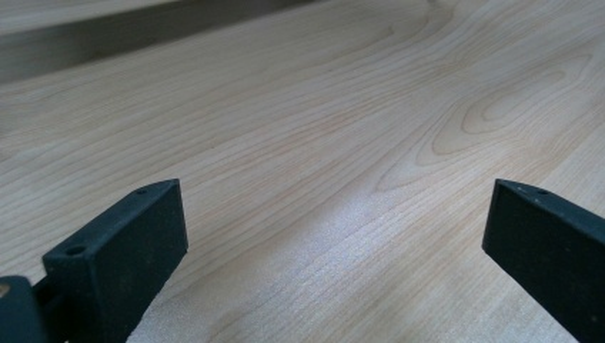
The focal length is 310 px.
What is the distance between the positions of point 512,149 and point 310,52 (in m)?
0.173

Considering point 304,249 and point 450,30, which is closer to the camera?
point 304,249

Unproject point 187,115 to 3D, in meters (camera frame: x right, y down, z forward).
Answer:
(-0.075, -0.038, 0.203)

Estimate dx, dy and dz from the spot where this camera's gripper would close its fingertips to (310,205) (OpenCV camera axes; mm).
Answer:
(-6, 9, 45)

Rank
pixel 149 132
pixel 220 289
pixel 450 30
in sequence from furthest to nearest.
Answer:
pixel 450 30
pixel 149 132
pixel 220 289

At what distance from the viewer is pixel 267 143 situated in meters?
0.188

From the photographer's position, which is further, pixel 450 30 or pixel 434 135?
pixel 450 30

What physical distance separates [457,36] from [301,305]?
0.301 m

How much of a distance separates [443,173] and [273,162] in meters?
0.098

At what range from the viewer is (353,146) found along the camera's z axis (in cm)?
18.9

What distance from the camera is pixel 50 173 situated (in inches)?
6.48

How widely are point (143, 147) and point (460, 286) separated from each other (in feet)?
0.593

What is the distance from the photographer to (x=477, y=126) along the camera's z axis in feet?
0.683

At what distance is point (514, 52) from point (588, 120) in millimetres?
102

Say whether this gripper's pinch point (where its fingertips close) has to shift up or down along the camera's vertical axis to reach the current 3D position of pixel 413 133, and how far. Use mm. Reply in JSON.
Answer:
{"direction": "up", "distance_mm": 32}

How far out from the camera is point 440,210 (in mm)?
160

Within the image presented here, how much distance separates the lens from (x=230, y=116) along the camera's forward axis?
0.205m

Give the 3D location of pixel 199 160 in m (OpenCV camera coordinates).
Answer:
(-0.059, -0.006, 0.176)

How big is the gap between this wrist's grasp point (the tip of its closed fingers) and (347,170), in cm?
6.5

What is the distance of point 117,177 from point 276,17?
0.236m

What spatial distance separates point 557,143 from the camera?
20.1 centimetres

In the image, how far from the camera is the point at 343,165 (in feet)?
0.585

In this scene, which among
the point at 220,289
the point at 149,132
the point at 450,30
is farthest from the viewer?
the point at 450,30

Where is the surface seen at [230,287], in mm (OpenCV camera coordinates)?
(-30, 48, 130)

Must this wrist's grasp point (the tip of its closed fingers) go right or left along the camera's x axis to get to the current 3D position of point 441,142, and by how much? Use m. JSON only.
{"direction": "right", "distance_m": 0.079}

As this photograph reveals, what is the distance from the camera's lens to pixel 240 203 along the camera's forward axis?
0.516 ft

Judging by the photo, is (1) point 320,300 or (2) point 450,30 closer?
(1) point 320,300
